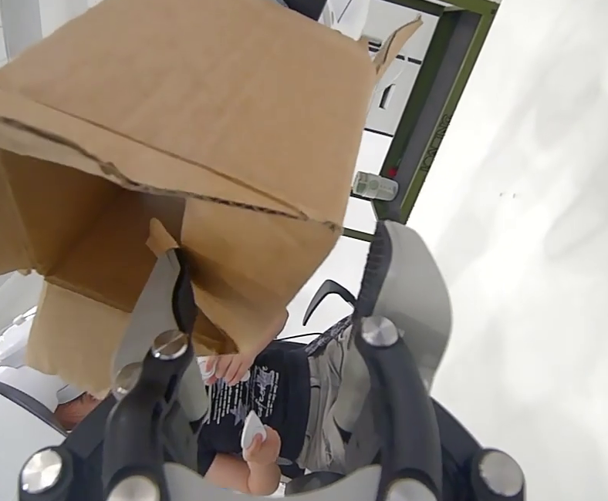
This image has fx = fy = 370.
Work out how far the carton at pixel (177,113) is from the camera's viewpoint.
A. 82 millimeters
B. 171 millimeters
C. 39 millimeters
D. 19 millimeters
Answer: A. 82 millimeters
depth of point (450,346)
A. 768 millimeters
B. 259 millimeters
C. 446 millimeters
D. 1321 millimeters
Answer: C. 446 millimeters
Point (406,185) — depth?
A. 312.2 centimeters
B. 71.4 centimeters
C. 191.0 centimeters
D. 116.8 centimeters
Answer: D. 116.8 centimeters
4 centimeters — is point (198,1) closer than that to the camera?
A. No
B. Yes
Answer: A. No
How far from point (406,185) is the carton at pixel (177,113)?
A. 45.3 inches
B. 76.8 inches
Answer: A. 45.3 inches
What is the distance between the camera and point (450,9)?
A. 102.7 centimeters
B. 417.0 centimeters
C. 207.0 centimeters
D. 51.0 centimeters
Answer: A. 102.7 centimeters
